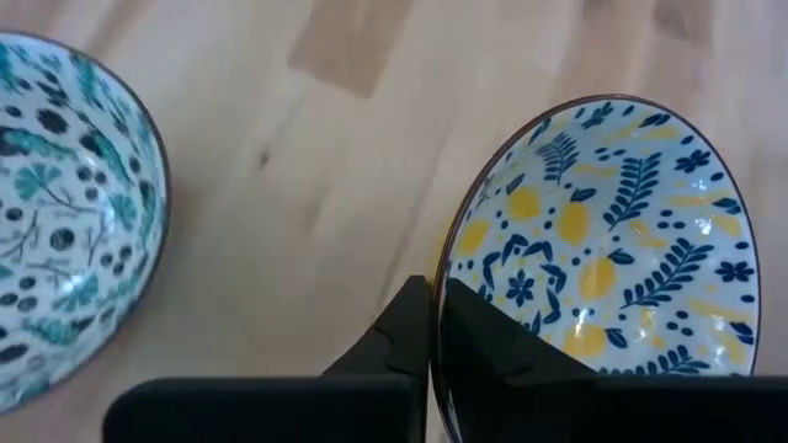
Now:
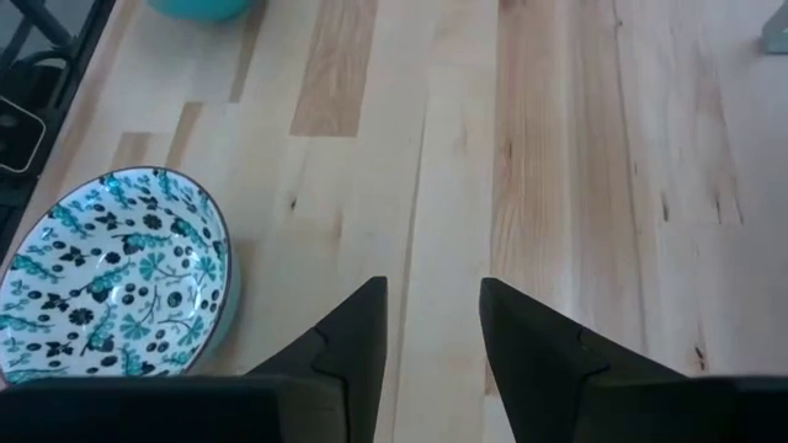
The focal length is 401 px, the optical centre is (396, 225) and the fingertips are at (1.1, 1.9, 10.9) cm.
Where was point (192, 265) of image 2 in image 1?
[101, 199]
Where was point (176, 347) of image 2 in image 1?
[48, 311]
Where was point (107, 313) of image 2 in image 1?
out of view
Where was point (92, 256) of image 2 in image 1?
out of view
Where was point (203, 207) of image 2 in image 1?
[140, 134]
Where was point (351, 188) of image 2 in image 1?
[343, 164]
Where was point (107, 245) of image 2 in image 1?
out of view
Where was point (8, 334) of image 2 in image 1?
out of view
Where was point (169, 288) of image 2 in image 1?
[57, 221]
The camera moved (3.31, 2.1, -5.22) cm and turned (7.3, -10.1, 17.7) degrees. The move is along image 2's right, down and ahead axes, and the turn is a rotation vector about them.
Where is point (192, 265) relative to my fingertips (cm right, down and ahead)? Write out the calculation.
In image 1: (101, 199)
Lens distortion: small
Corrected for the turn = (101, 199) rotated by (-7.3, 10.1, -17.7) degrees = (207, 322)
Parallax in y = 322 - 265 = 57 px
Pixels from centre = 322 - 225 = 97 px
Depth = (focal length * move down - pixels from centre * move ahead) / parallax = (401 * 2.1 - 97 * (-5.22)) / 57 = (842.1 - (-506.34)) / 57 = 1348.44 / 57 = 23.7 cm
Right of the camera = (x - centre x) * depth / focal length = (192 - 396) * 23.7 / 401 = -12.1 cm
Down from the camera = (y - centre y) * depth / focal length = (265 - 225) * 23.7 / 401 = 2.4 cm
Offset = (right, down, depth) - fingertips = (-12.1, 2.4, 23.7) - (1.1, 1.9, 10.9) = (-13.2, 0.5, 12.8) cm
Between the fingers? no
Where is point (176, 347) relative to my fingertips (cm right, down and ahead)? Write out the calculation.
In image 1: (48, 311)
Lens distortion: small
Corrected for the turn = (48, 311) rotated by (-7.3, 10.1, -17.7) degrees = (188, 438)
Parallax in y = 438 - 347 = 91 px
Pixels from centre = 438 - 225 = 213 px
Depth = (focal length * move down - pixels from centre * move ahead) / parallax = (401 * 2.1 - 213 * (-5.22)) / 91 = (842.1 - (-1111.86)) / 91 = 1953.96 / 91 = 21.5 cm
Right of the camera = (x - centre x) * depth / focal length = (176 - 396) * 21.5 / 401 = -11.8 cm
Down from the camera = (y - centre y) * depth / focal length = (347 - 225) * 21.5 / 401 = 6.5 cm
Offset = (right, down, depth) - fingertips = (-11.8, 6.5, 21.5) - (1.1, 1.9, 10.9) = (-12.9, 4.6, 10.6) cm
Between the fingers? no
